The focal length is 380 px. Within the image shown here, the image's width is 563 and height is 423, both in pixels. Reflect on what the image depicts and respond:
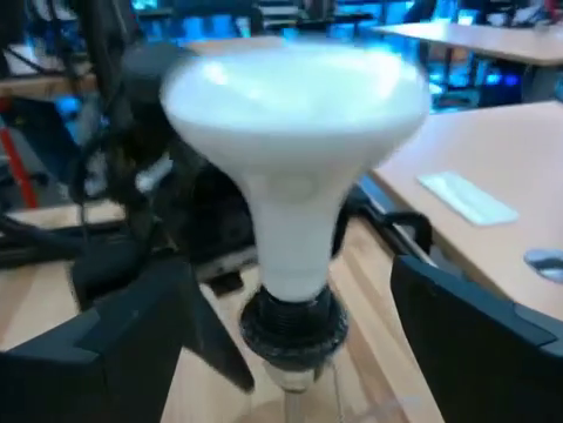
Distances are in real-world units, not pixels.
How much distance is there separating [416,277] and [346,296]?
414 millimetres

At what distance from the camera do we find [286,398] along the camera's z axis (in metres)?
0.371

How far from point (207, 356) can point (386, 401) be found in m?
0.240

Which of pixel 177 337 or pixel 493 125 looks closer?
pixel 177 337

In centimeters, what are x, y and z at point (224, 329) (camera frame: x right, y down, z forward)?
(-2.9, 6.0, 19.3)

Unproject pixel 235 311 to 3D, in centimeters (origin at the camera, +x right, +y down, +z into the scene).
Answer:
(-5.7, 12.1, 46.1)

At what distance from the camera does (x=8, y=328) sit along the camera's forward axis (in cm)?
45.9

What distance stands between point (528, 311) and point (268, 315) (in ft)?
0.506

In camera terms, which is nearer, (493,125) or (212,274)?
(212,274)

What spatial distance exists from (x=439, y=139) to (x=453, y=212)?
1.254ft

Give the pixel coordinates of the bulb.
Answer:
(293, 118)

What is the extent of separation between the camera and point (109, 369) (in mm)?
60

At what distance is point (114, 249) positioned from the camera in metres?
0.205

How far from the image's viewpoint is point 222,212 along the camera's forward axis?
235 millimetres

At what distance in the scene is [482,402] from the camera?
71mm

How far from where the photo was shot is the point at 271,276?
0.644ft

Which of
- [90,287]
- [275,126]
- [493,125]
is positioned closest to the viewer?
[275,126]

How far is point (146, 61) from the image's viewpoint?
239 mm
